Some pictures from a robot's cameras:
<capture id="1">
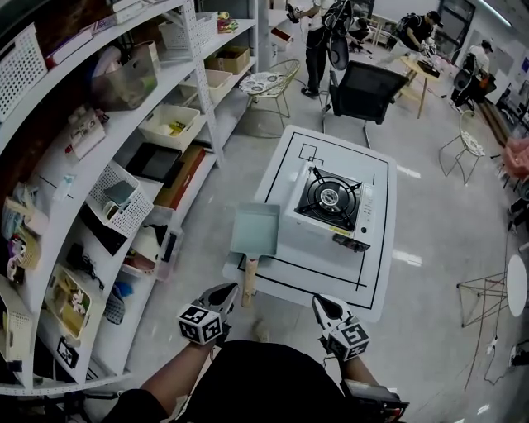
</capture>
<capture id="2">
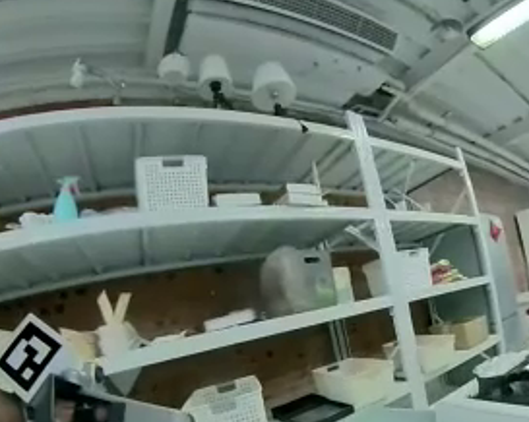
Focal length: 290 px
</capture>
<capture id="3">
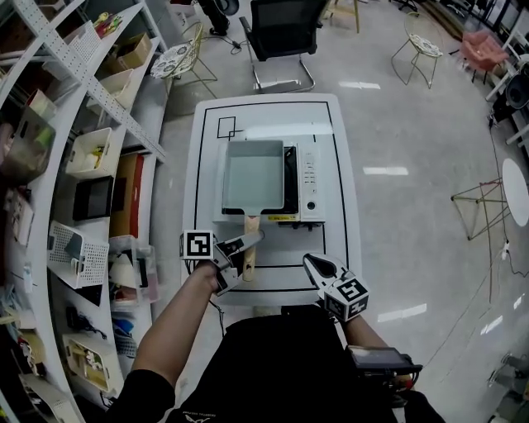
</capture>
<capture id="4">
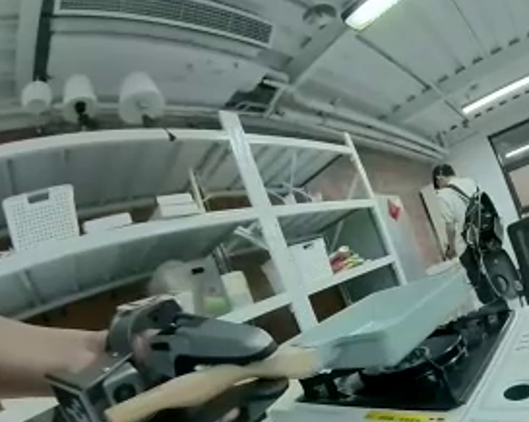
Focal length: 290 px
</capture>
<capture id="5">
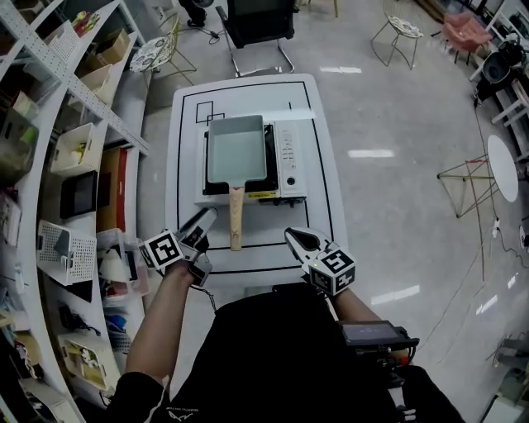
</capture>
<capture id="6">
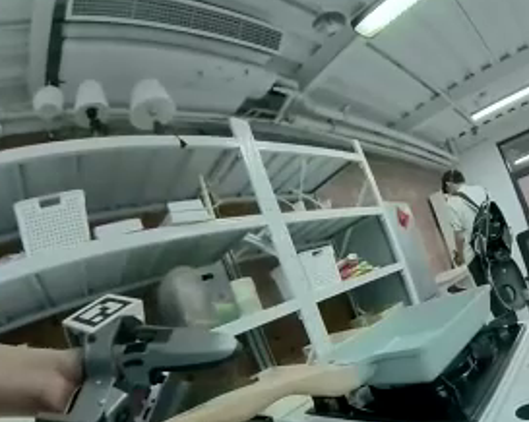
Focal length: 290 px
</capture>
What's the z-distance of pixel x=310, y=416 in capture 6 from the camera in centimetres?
27cm

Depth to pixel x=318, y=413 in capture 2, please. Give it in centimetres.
91cm

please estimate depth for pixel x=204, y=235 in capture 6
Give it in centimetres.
124cm

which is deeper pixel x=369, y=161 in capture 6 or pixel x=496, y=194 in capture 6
Pixel x=496, y=194 in capture 6

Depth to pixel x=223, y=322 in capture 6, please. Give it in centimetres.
112cm

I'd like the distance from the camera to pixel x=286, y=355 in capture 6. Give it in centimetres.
181cm

